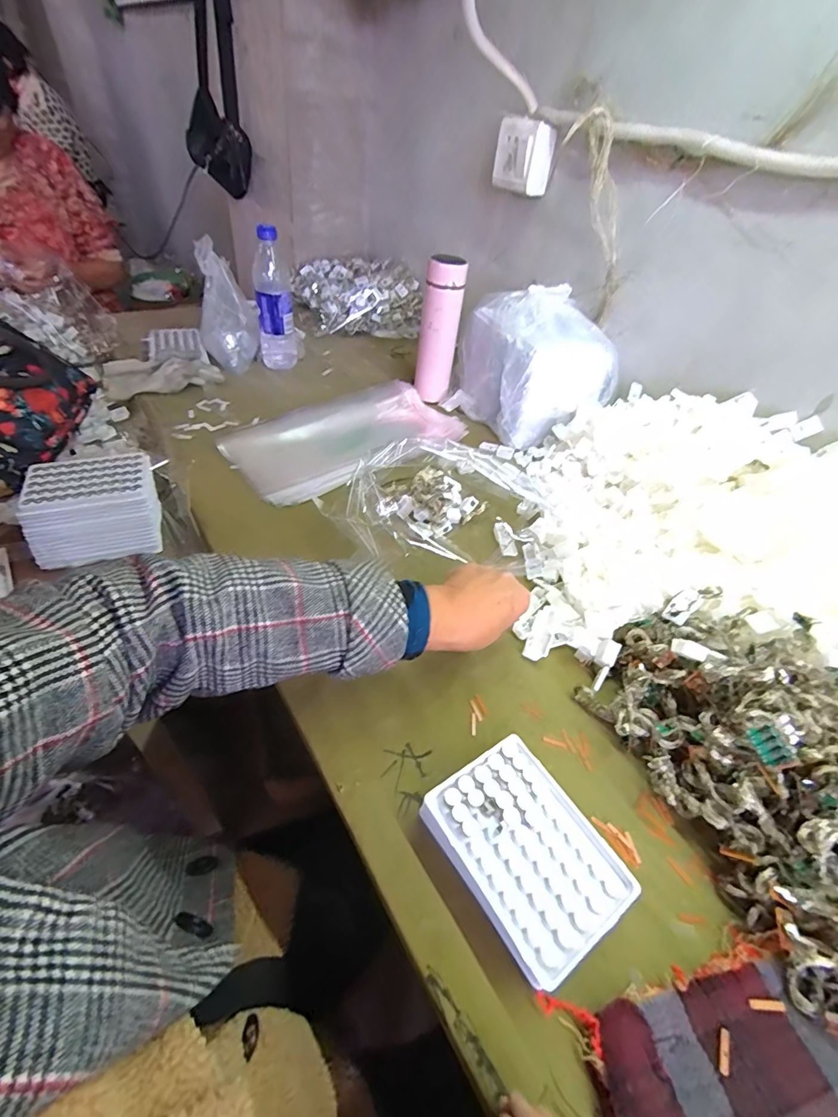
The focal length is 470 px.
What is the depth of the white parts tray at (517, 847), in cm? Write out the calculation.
Edge pixels: (466, 764), (594, 947)
Real size: about 16.2 cm
Size in the image = sqrt((594 - 466)^2 + (947 - 764)^2) = 223 px
Depth = focal length * real size / size in the image = 470 * 16.2 / 223 = 34.1 cm
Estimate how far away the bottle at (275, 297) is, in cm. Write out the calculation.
Edge pixels: (266, 224), (281, 370)
Real size: about 25.8 cm
Size in the image = sqrt((281 - 266)^2 + (370 - 224)^2) = 147 px
Depth = focal length * real size / size in the image = 470 * 25.8 / 147 = 82.5 cm
